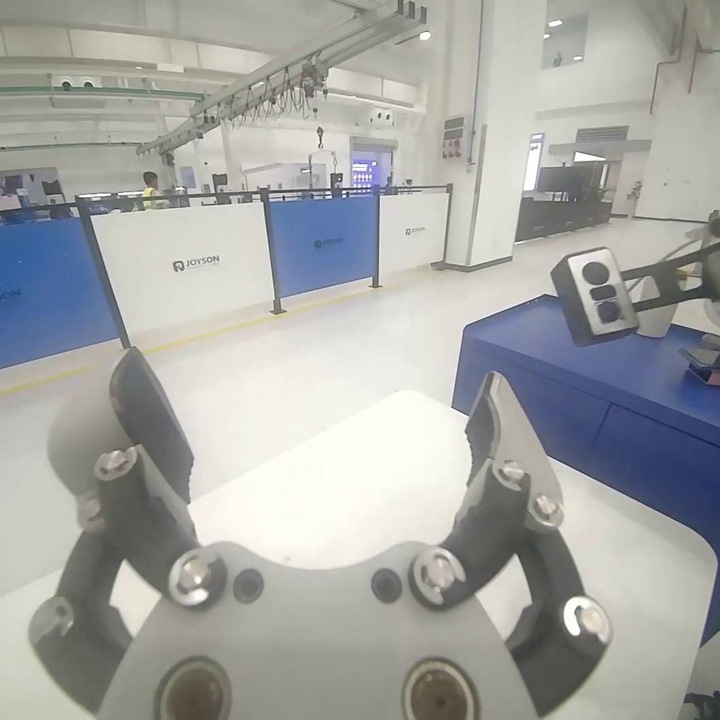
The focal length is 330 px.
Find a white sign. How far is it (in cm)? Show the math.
Position in the image: (178, 266)
Edges: (108, 276), (267, 249)
Size in the image = √((267 − 108)² + (276 − 249)²) = 161 px
True size ≈ 138.3 cm
Distance = focal length × true size / size in the image = 330 × 138.3 / 161 = 283.5 cm
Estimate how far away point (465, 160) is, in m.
3.973
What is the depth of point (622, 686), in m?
0.292
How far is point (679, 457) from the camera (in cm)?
47.9
